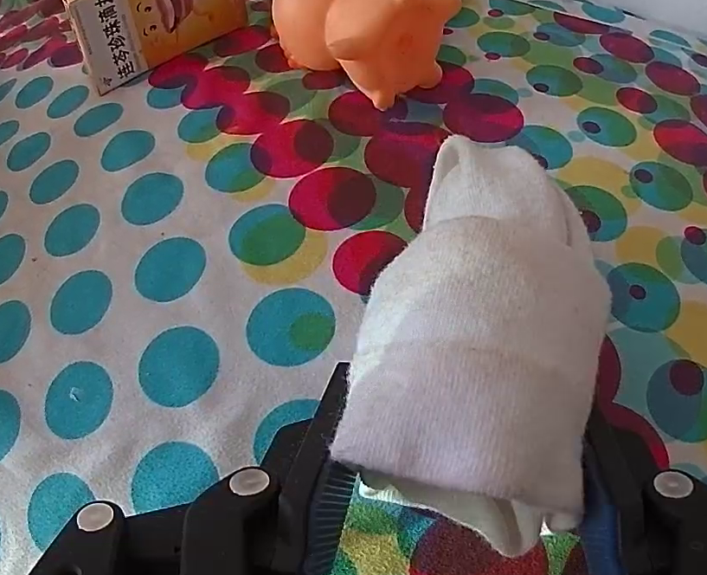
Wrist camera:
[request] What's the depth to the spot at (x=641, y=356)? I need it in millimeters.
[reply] 125
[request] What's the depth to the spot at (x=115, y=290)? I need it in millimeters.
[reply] 154
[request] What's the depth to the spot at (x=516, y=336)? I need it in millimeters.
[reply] 80
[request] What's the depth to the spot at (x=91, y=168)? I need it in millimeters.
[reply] 188
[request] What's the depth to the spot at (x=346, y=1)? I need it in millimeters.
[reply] 167
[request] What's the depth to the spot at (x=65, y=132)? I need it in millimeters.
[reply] 204
